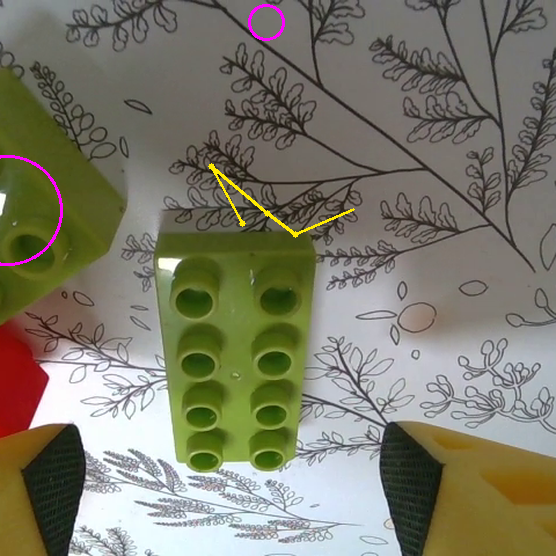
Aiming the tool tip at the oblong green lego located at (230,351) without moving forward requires 0.0 cm to the left and 1.5 cm up.
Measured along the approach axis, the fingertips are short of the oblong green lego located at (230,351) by 1.2 cm.
